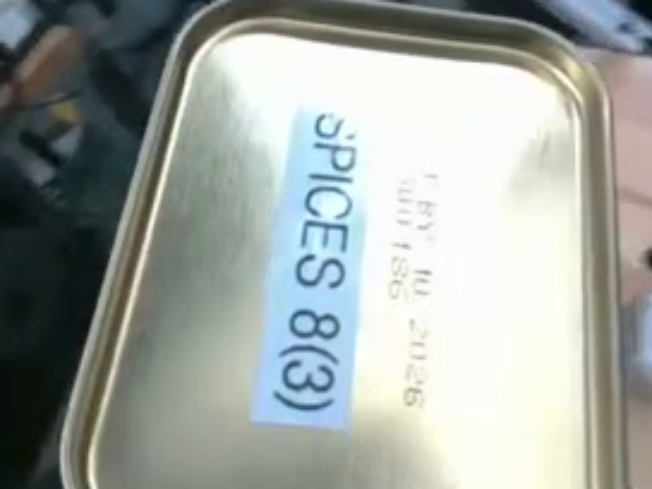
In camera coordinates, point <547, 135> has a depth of eighty-four millimetres.
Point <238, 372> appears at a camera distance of sixty-eight millimetres.
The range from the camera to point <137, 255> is seventy-one millimetres.
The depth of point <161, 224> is seventy-three millimetres.
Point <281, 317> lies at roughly seventy-one millimetres from the camera.
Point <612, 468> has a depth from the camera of seventy millimetres.
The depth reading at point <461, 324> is seventy-three millimetres.
